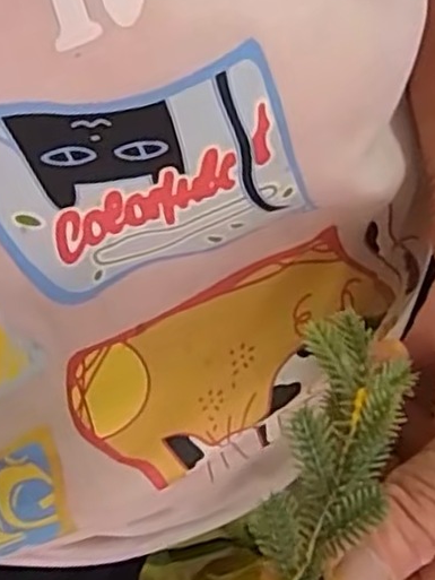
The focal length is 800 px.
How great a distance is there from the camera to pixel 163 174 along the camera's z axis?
0.201 m

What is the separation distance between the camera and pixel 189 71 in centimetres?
17.7

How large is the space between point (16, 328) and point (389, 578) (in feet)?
0.397

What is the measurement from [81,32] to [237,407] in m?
0.155

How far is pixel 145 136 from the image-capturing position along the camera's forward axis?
18.7cm

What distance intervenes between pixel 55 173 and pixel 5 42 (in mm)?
42

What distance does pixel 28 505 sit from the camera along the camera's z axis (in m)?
0.260

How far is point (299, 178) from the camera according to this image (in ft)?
0.702

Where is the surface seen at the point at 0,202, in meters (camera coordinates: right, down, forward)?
(-0.053, -0.021, 0.200)

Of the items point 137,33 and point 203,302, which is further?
point 203,302

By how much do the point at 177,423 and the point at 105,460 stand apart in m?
0.028

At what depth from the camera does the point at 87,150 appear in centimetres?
19.0

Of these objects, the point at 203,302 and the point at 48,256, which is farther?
the point at 203,302

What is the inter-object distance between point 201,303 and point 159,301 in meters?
0.014

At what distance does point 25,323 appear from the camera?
0.228 m

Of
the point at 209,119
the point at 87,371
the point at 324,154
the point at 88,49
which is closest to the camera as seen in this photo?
the point at 88,49

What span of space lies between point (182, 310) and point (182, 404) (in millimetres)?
36

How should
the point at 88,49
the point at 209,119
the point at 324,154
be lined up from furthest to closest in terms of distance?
the point at 324,154 > the point at 209,119 > the point at 88,49

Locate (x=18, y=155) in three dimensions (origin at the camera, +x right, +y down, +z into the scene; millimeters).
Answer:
(-46, -31, 188)

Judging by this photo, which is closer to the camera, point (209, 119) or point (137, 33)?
point (137, 33)

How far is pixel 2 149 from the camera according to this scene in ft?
0.609

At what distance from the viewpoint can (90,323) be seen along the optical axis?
24.3 centimetres

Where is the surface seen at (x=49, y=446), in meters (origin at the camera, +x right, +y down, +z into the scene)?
(-0.051, 0.047, 0.242)
